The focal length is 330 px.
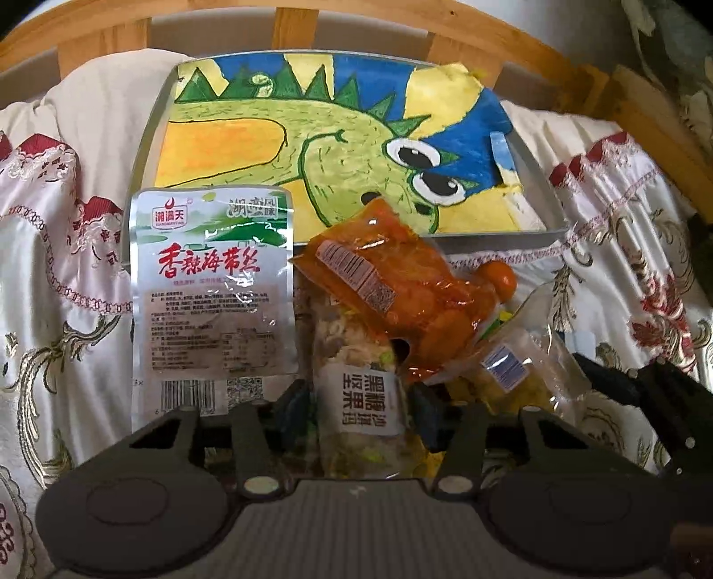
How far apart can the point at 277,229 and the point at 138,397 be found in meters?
0.12

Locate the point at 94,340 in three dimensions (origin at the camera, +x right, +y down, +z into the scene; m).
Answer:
(-0.167, 0.019, 0.158)

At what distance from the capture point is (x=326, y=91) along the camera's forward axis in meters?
0.29

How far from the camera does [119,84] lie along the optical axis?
0.19 m

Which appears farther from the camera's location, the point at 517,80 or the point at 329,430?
the point at 517,80

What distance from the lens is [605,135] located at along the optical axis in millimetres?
300

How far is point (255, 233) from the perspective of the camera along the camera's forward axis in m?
0.17

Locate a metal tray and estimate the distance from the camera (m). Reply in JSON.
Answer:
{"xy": [532, 182], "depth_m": 0.277}

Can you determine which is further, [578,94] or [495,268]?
[578,94]

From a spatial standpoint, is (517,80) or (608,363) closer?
(608,363)

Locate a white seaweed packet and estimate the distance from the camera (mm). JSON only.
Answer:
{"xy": [209, 290], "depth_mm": 166}

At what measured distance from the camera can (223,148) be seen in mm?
240

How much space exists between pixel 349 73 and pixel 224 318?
0.982 ft

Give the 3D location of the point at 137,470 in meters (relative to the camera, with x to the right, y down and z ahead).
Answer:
(-0.050, 0.036, 0.055)

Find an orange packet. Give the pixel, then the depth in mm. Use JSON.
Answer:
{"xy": [401, 285], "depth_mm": 165}

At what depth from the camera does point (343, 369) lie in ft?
0.48

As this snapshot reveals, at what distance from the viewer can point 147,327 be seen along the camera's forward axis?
0.16 metres

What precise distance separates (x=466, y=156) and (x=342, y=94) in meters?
0.14

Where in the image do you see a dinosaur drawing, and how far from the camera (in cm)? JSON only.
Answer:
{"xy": [311, 147], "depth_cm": 25.9}

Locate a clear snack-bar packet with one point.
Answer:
[351, 343]

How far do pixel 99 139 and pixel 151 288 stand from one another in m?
0.17

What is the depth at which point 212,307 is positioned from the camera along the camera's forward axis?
16.7 cm
